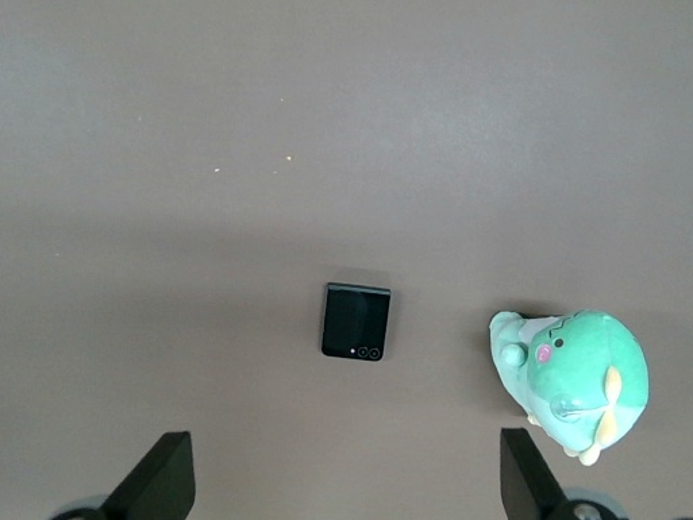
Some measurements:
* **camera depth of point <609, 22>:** 21.0 inches
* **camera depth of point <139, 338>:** 24.3 inches
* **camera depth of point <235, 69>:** 22.2 inches
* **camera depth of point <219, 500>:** 25.4 inches
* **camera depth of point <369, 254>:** 23.2 inches
